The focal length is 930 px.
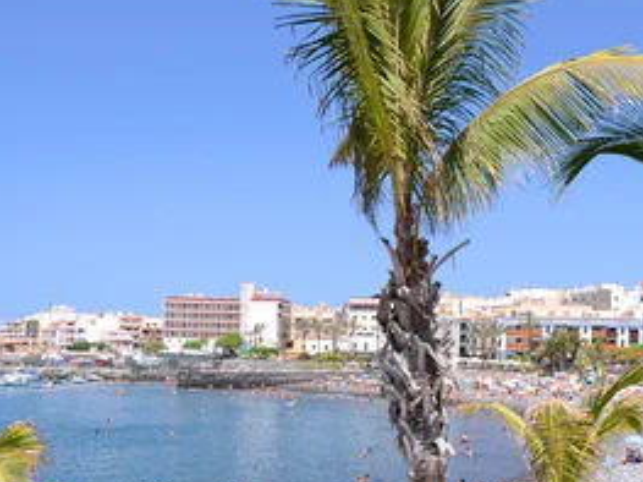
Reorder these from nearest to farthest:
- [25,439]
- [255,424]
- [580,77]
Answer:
1. [580,77]
2. [25,439]
3. [255,424]

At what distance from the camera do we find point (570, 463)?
9055 mm

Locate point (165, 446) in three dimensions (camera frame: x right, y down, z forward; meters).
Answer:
(-9.15, 12.24, 56.44)

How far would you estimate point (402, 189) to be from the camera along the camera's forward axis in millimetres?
6504

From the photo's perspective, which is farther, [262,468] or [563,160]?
[262,468]

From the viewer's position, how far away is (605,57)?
19.5ft

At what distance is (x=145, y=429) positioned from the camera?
223 ft

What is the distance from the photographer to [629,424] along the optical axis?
376 inches

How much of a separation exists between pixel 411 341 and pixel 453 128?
1.54 metres

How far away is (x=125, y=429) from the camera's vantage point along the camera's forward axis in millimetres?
68118

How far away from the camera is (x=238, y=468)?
1777 inches

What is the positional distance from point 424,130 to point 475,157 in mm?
401

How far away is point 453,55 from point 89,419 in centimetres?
7539

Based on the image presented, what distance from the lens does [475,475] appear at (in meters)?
41.1

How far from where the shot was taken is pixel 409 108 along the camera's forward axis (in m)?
6.31

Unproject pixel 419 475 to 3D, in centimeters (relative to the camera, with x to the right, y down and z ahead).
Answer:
(68, 164, 636)

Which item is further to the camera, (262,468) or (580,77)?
(262,468)

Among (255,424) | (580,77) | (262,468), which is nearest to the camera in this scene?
(580,77)

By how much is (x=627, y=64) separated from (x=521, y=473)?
3863cm

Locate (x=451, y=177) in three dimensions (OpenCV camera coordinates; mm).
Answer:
(922, -451, 6541)

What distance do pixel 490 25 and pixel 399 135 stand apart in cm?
111

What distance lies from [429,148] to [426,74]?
51cm
